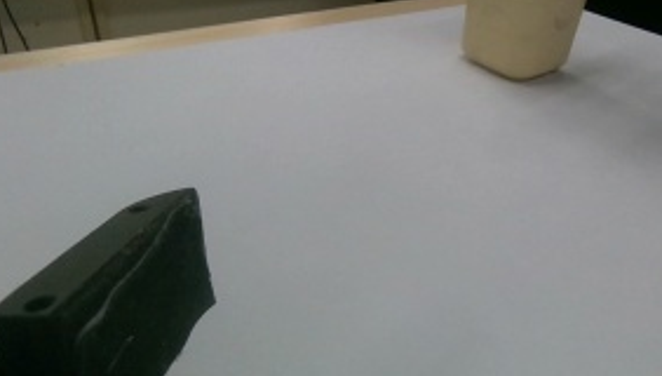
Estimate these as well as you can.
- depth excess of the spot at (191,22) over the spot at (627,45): 106.3 cm
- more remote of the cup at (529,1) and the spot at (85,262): the cup at (529,1)
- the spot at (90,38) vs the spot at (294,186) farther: the spot at (90,38)
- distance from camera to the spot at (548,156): 32.8 cm
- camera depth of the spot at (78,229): 25.6 cm
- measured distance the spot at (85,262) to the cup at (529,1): 39.8 cm
